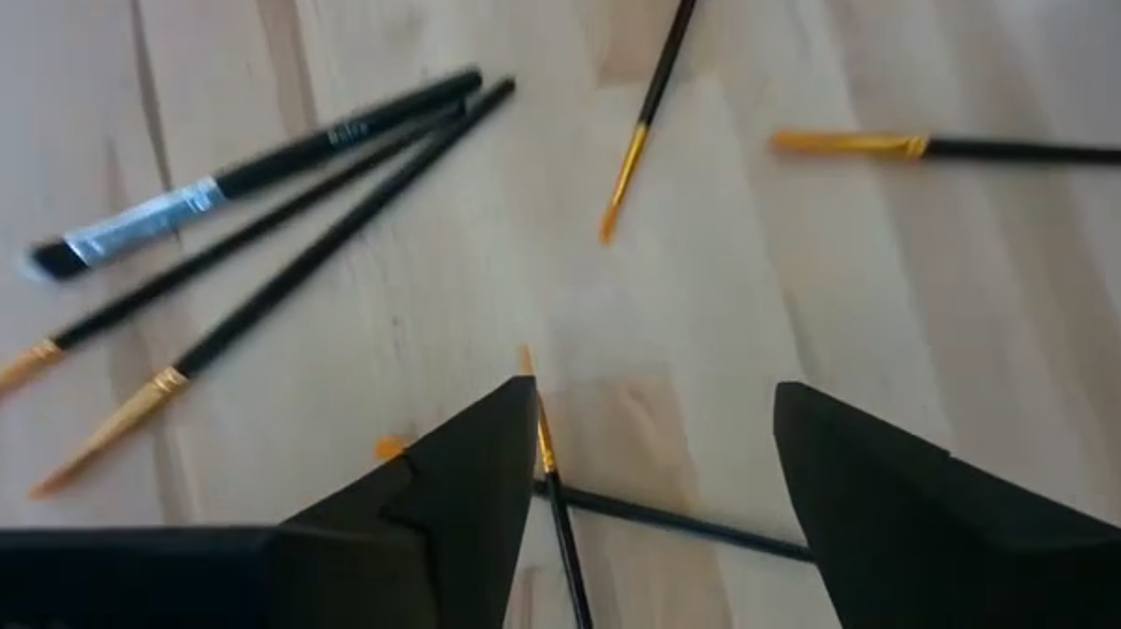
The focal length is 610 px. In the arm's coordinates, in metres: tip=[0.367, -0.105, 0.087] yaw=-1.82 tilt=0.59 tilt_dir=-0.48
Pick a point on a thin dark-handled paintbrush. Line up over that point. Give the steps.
Thin dark-handled paintbrush: at (686, 6)
Going straight down, the gripper lands at: (598, 418)
Gap right in the picture ≈ 0.028 m
Gap up in the picture ≈ 0.138 m
Picture right, in the arm's axes = (cos(yaw), sin(yaw)) = (cos(-1.82), sin(-1.82)) = (-0.247, -0.969)
Picture up, in the arm's axes = (-sin(yaw), cos(yaw)) = (0.969, -0.247)
Move = gap right * picture right + gap up * picture up = 0.028 * (-0.247, -0.969) + 0.138 * (0.969, -0.247) = (0.127, -0.061) m
New position = tip + move = (0.367, -0.105) + (0.127, -0.061) = (0.494, -0.166) m
Distance to move = sqrt(0.127^2 + (-0.061)^2) = 0.141 m
Lined up to begin with (within 0.02 m)? 0.141 >= 0.02, so no
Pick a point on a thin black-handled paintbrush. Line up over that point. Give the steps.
Thin black-handled paintbrush: at (98, 243)
Going straight down, the gripper lands at: (598, 418)
Gap right in the picture ≈ -0.142 m
Gap up in the picture ≈ 0.045 m
Picture right, in the arm's axes = (cos(yaw), sin(yaw)) = (cos(-1.82), sin(-1.82)) = (-0.247, -0.969)
Picture up, in the arm's axes = (-sin(yaw), cos(yaw)) = (0.969, -0.247)
Move = gap right * picture right + gap up * picture up = -0.142 * (-0.247, -0.969) + 0.045 * (0.969, -0.247) = (0.079, 0.126) m
New position = tip + move = (0.367, -0.105) + (0.079, 0.126) = (0.446, 0.021) m
Distance to move = sqrt(0.079^2 + 0.126^2) = 0.149 m
Lined up to begin with (within 0.02 m)? 0.149 >= 0.02, so no
